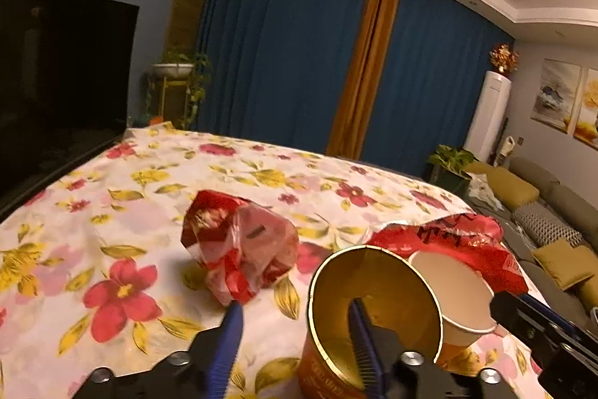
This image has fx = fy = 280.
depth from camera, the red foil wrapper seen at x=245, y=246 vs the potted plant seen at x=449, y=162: closer
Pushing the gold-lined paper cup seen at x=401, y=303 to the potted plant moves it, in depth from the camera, farther
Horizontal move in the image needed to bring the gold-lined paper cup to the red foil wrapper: left.
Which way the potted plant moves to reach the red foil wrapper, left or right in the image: left.
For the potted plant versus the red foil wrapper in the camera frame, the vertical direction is up.
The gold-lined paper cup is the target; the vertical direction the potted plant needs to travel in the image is down.
